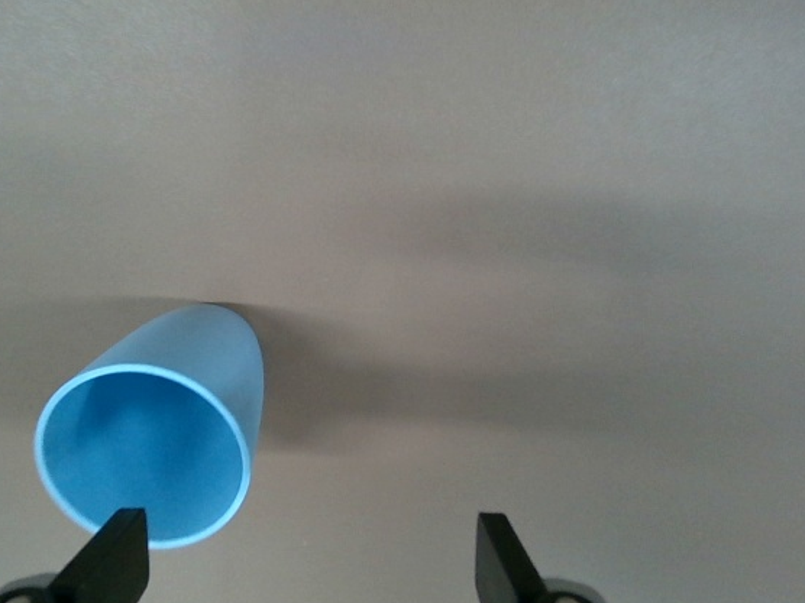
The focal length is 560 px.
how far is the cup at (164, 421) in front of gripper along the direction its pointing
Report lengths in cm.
Around 11.7 centimetres to go.
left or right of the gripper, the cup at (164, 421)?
Should be left.
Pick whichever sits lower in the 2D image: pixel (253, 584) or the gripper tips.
In the 2D image, pixel (253, 584) appears lower than the gripper tips.
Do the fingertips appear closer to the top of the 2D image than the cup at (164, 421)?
No.
